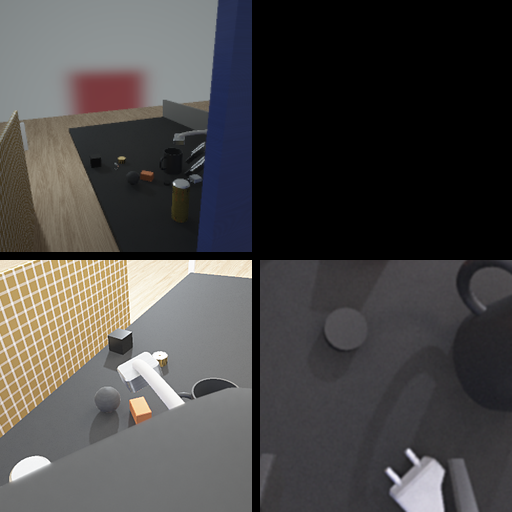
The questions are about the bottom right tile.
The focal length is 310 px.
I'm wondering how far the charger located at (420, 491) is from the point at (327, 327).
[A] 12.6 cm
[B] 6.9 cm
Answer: [A]
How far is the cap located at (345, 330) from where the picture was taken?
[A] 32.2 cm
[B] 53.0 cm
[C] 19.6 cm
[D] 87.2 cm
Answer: [C]
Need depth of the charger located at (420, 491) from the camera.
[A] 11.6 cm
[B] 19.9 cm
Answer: [B]
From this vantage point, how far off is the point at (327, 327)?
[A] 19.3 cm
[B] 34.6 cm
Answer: [A]
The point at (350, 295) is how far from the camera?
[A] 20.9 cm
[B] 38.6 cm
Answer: [A]
